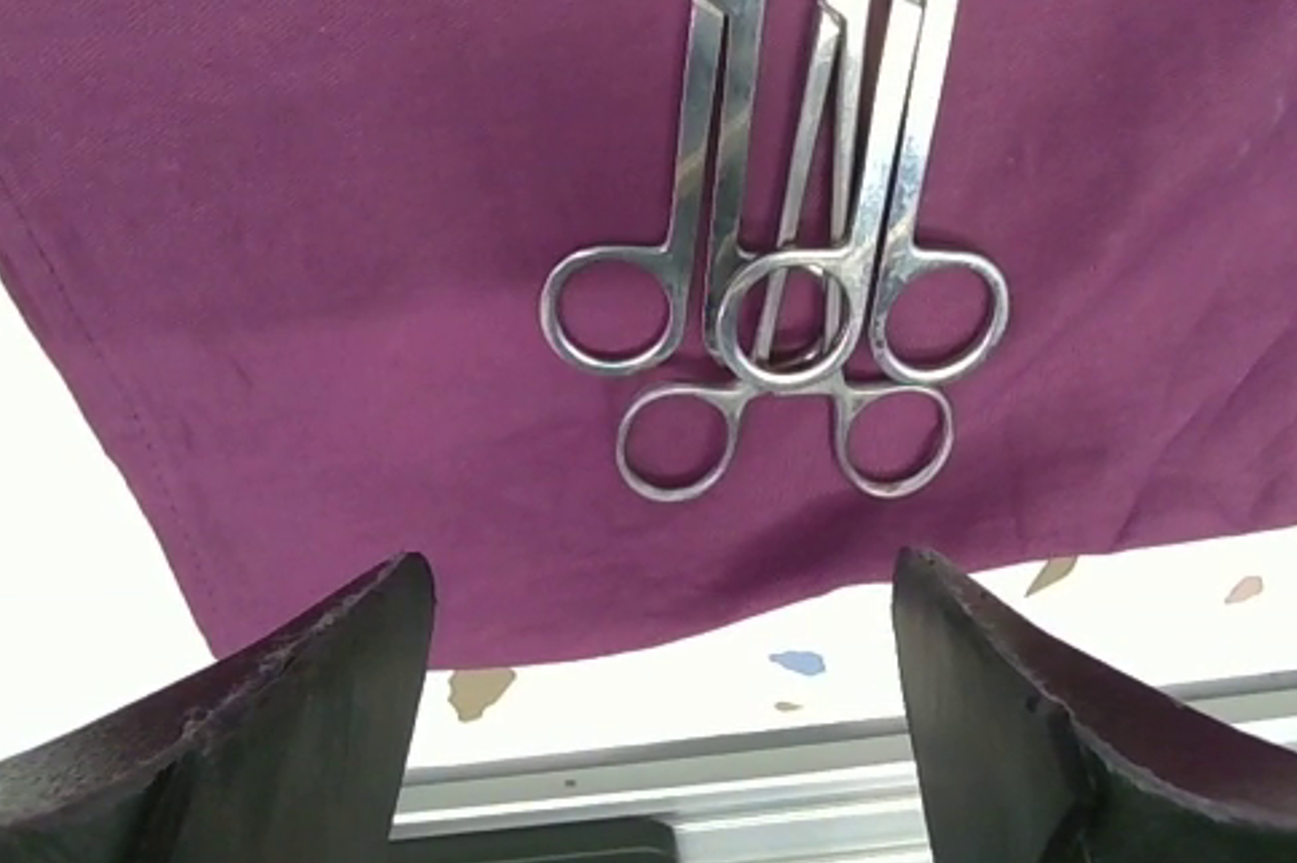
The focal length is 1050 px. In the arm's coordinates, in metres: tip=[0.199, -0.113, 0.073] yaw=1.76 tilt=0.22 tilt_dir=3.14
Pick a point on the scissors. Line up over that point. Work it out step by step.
Scissors: at (869, 274)
Where the gripper would land: (661, 339)
Error right in the image ≈ 0.037 m
Error up in the image ≈ 0.015 m
Image right, in the arm's axes = (cos(yaw), sin(yaw)) = (cos(1.76), sin(1.76)) = (-0.188, 0.982)
Image up, in the arm's axes = (-sin(yaw), cos(yaw)) = (-0.982, -0.188)
Move = error right × image right + error up × image up = 0.037 × (-0.188, 0.982) + 0.015 × (-0.982, -0.188) = (-0.022, 0.034) m
New position = tip + move = (0.199, -0.113) + (-0.022, 0.034) = (0.177, -0.079) m
Distance to move = √((-0.022)² + 0.034²) = 0.040 m
Lined up before moving (within 0.02 m)? 0.040 ≥ 0.02, so no
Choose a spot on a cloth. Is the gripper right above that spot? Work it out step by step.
Cloth: at (280, 44)
Where the gripper would land: (661, 339)
Error right in the image ≈ -0.059 m
Error up in the image ≈ 0.055 m
Image right, in the arm's axes = (cos(yaw), sin(yaw)) = (cos(1.76), sin(1.76)) = (-0.188, 0.982)
Image up, in the arm's axes = (-sin(yaw), cos(yaw)) = (-0.982, -0.188)
Move = error right × image right + error up × image up = -0.059 × (-0.188, 0.982) + 0.055 × (-0.982, -0.188) = (-0.043, -0.068) m
New position = tip + move = (0.199, -0.113) + (-0.043, -0.068) = (0.156, -0.181) m
Distance to move = √((-0.043)² + (-0.068)²) = 0.080 m
Lined up (within 0.02 m)? 0.080 ≥ 0.02, so no
